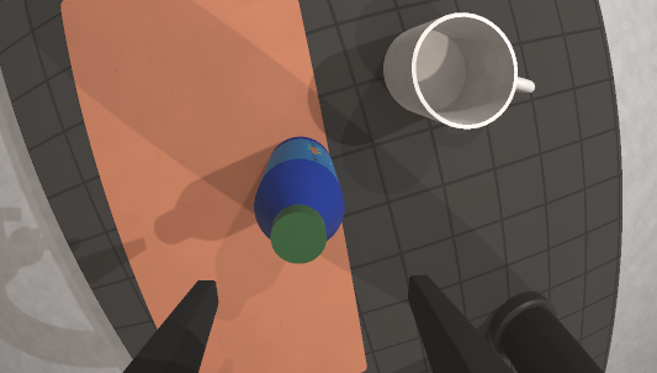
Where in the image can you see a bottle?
(301,195)

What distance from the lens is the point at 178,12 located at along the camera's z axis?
0.318 meters

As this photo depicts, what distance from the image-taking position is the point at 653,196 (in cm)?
113.1

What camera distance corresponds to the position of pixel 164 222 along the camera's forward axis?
371 mm

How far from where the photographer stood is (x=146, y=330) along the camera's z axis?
40.8cm

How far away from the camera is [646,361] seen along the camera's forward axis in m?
1.386

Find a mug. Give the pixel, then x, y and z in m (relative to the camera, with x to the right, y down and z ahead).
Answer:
(454,71), at (0.117, -0.107, 0.346)

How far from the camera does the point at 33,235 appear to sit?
3.373 feet

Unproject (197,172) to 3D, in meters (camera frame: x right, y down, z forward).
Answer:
(-0.123, -0.014, 0.360)

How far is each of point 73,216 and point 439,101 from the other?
39.2 cm

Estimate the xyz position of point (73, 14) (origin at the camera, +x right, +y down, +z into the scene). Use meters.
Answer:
(-0.246, -0.171, 0.307)

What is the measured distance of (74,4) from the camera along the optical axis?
0.997ft

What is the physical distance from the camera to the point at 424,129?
364 mm
